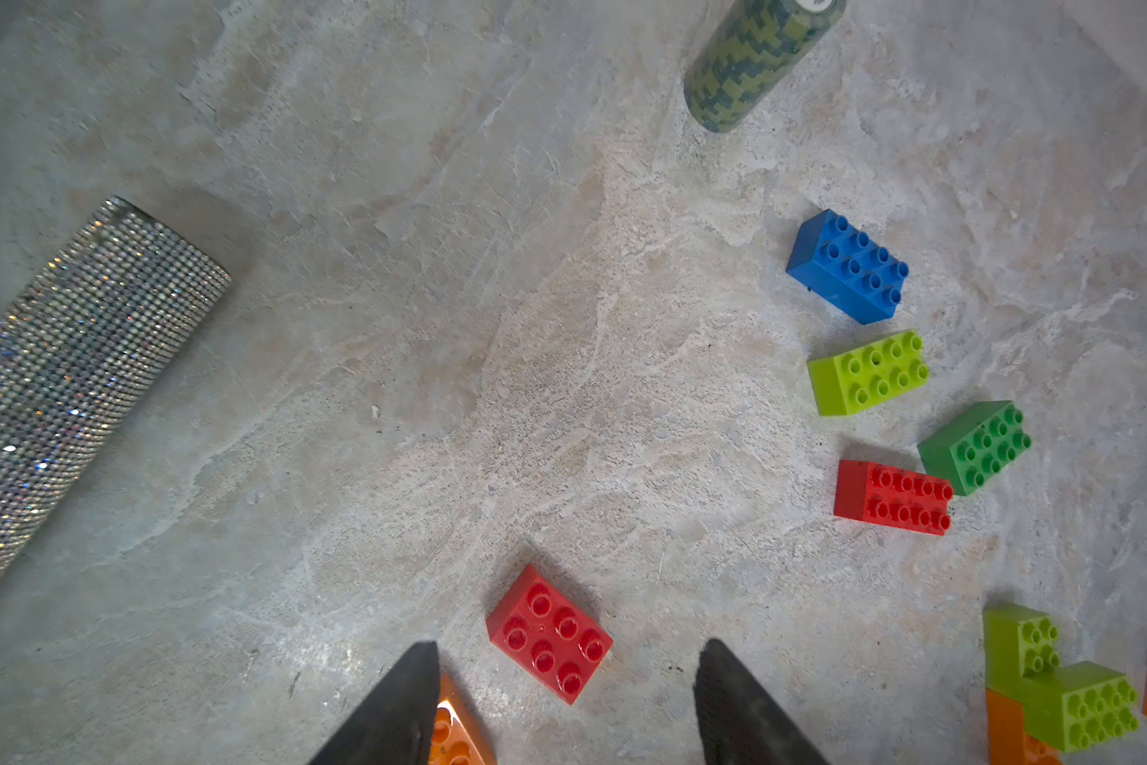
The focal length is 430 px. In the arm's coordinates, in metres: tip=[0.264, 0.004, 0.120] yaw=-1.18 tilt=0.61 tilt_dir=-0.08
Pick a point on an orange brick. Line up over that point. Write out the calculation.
Orange brick: pixel (454, 741)
Spot straight below the gripper: (497, 542)
Error right in the image ~ -0.018 m
Error up in the image ~ -0.068 m
Image right, in the arm's axes = (cos(yaw), sin(yaw)) = (cos(-1.18), sin(-1.18)) = (0.381, -0.925)
Image up, in the arm's axes = (-sin(yaw), cos(yaw)) = (0.925, 0.381)
Move = error right * image right + error up * image up = -0.018 * (0.381, -0.925) + (-0.068) * (0.925, 0.381) = (-0.070, -0.009) m
New position = tip + move = (0.264, 0.004) + (-0.070, -0.009) = (0.194, -0.005) m
Length of the move = sqrt((-0.070)**2 + (-0.009)**2) = 0.071 m
Lined up already (within 0.02 m)? 0.071 >= 0.02, so no
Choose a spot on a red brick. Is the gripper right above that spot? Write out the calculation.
Red brick: pixel (548, 634)
Spot straight below the gripper: (497, 542)
Error right in the image ~ 0.020 m
Error up in the image ~ -0.033 m
Image right, in the arm's axes = (cos(yaw), sin(yaw)) = (cos(-1.18), sin(-1.18)) = (0.381, -0.925)
Image up, in the arm's axes = (-sin(yaw), cos(yaw)) = (0.925, 0.381)
Move = error right * image right + error up * image up = 0.020 * (0.381, -0.925) + (-0.033) * (0.925, 0.381) = (-0.023, -0.031) m
New position = tip + move = (0.264, 0.004) + (-0.023, -0.031) = (0.241, -0.027) m
Length of the move = sqrt((-0.023)**2 + (-0.031)**2) = 0.039 m
Lined up (within 0.02 m)? 0.039 >= 0.02, so no
